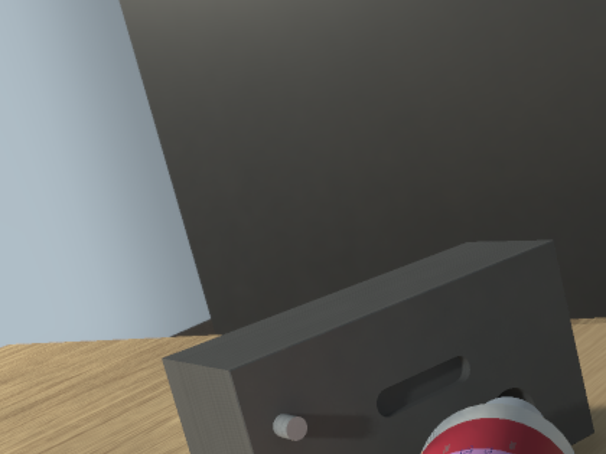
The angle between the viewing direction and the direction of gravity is 83°.
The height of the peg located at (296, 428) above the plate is 9 millimetres.
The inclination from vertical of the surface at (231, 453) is 0°.
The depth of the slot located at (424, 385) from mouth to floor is 5 millimetres.
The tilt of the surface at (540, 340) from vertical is 0°.
